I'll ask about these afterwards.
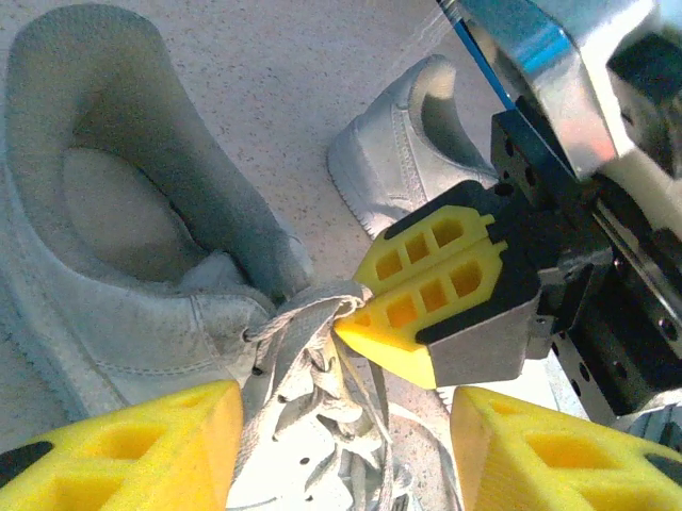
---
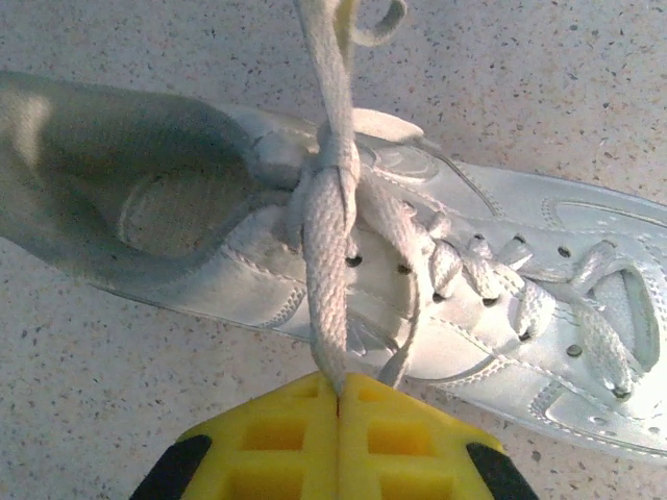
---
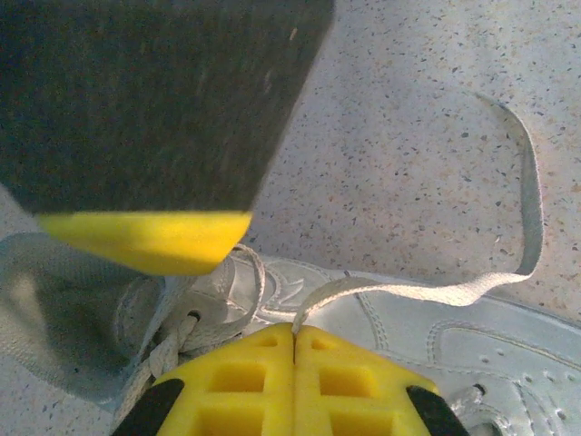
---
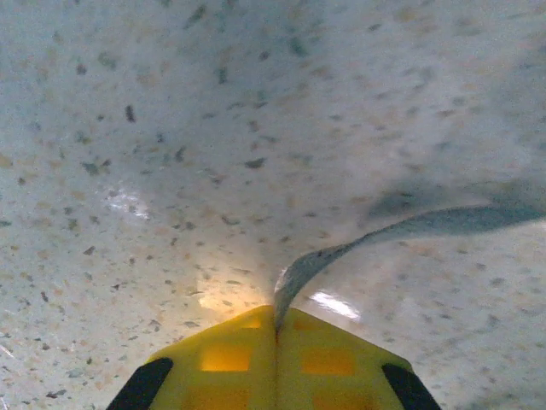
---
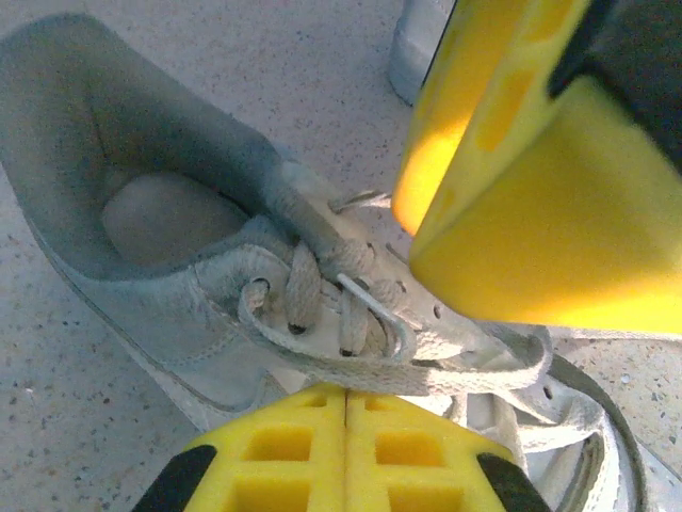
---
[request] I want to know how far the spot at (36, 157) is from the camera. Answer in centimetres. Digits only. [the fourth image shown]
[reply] 7
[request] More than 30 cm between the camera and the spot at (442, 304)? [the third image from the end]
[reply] No.
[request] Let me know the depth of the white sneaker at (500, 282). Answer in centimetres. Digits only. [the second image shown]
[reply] 10
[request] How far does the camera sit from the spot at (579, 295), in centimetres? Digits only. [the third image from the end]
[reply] 15
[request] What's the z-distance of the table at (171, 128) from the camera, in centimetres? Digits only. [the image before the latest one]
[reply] 7
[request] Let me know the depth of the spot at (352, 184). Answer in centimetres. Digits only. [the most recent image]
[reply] 25
